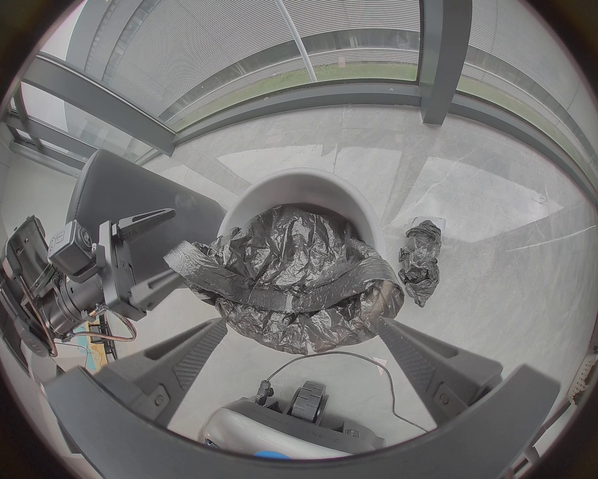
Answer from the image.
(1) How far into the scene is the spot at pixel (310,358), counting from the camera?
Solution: 379mm
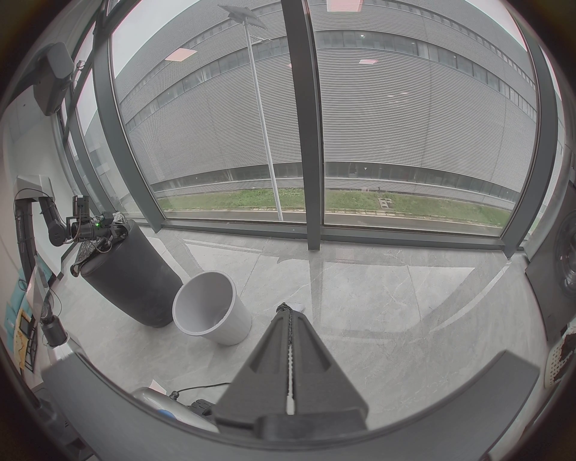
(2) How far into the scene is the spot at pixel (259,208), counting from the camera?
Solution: 958mm
